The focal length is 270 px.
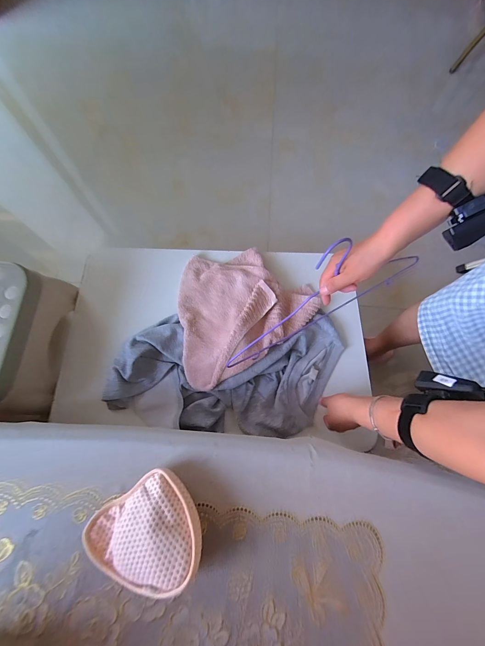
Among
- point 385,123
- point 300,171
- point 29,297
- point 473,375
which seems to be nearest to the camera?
point 29,297

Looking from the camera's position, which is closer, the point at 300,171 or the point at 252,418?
the point at 252,418

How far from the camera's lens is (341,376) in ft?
2.02

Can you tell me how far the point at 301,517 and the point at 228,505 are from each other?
0.10 metres

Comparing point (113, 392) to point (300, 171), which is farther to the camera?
point (300, 171)

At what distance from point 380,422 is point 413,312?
0.44 m

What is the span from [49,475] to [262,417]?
356 mm

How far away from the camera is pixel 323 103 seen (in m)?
1.51

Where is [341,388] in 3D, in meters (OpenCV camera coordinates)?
(0.223, 0.145, 0.608)

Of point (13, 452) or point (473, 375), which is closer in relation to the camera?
point (13, 452)

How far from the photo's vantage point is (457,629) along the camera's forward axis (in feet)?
1.13

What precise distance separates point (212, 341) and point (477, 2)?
246.9 centimetres

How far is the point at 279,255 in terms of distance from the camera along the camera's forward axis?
706 millimetres

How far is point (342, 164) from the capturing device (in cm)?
154.1

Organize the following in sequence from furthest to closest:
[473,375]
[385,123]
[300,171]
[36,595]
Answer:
[385,123], [300,171], [473,375], [36,595]

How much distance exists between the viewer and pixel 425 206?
320 millimetres

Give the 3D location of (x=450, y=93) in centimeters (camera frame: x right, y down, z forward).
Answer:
(123.0, -136.7, 154.4)

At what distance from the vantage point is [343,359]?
0.62 m

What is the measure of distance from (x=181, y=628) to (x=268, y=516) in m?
0.15

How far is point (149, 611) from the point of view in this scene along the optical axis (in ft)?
1.07

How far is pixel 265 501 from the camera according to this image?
36.3 cm

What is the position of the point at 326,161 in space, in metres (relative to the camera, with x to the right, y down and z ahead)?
(0.484, -0.935, 1.506)

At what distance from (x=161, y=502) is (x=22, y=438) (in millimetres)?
220
